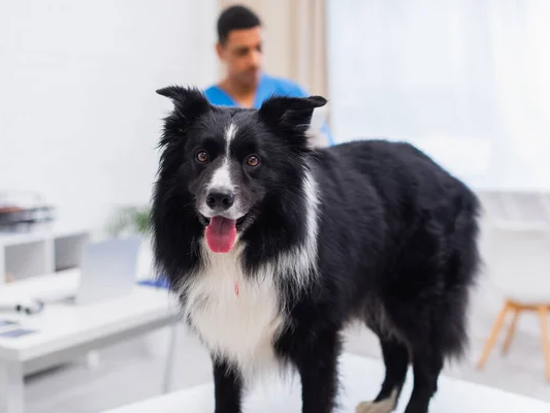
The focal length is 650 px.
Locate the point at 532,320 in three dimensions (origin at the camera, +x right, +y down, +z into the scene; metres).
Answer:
(2.02, 0.89, 5.05)

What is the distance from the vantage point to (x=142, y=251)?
3.49 metres

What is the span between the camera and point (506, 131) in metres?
5.13

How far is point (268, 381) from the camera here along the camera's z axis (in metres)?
2.04

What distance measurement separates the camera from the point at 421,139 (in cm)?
546

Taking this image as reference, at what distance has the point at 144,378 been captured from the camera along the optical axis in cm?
412

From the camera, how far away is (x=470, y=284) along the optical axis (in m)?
2.14

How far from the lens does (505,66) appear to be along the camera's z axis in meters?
5.07

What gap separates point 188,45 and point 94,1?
1.17m

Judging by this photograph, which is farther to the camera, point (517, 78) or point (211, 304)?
point (517, 78)

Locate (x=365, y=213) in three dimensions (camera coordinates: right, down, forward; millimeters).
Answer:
(259, 19, 1838)

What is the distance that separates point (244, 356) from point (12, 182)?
3423mm

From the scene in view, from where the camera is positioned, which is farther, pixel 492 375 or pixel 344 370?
pixel 492 375

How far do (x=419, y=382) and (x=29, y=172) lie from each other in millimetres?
3603

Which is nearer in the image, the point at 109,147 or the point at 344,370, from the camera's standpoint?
the point at 344,370

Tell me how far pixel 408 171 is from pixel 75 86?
3.72 metres

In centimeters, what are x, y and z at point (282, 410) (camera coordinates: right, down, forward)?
(2, 67, 212)

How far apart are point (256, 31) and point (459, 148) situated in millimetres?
2693

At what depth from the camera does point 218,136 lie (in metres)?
1.59

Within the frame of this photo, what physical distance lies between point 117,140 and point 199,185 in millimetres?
4114

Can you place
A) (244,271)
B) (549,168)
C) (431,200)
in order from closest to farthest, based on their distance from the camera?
(244,271)
(431,200)
(549,168)

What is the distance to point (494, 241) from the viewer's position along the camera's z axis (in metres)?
4.21

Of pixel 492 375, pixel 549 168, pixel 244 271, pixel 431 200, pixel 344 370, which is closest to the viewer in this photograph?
pixel 244 271
